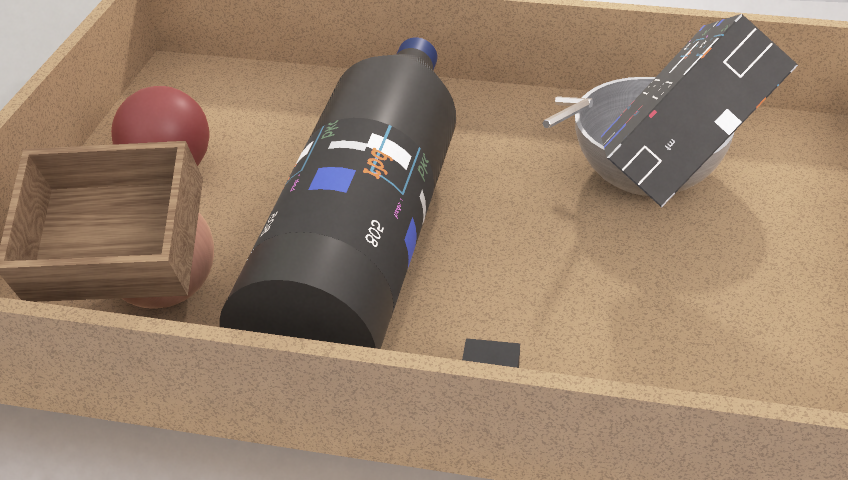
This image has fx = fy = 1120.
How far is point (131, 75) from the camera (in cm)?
90.2
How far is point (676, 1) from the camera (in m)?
1.00
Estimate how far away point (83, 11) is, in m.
1.01
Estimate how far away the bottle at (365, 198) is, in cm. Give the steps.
Real size ≈ 8.4 cm
Opposite edges: (292, 173), (424, 218)
Apparent size = √((424 - 292)² + (218 - 173)²) = 139 px
Depth = focal length × real size / apparent size = 1120 × 8.4 / 139 = 67.7 cm
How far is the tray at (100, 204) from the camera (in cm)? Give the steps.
Real size ≈ 8.7 cm
Opposite edges: (98, 145), (104, 298)
Apparent size = √((104 - 98)² + (298 - 145)²) = 153 px
Depth = focal length × real size / apparent size = 1120 × 8.7 / 153 = 63.7 cm
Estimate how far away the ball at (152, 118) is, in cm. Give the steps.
Real size ≈ 6.2 cm
Opposite edges: (117, 109), (208, 132)
Apparent size = √((208 - 117)² + (132 - 109)²) = 94 px
Depth = focal length × real size / apparent size = 1120 × 6.2 / 94 = 73.9 cm
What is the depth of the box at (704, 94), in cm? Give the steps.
Real size ≈ 9.3 cm
Opposite edges: (628, 176), (762, 32)
Apparent size = √((762 - 628)² + (176 - 32)²) = 197 px
Depth = focal length × real size / apparent size = 1120 × 9.3 / 197 = 52.9 cm
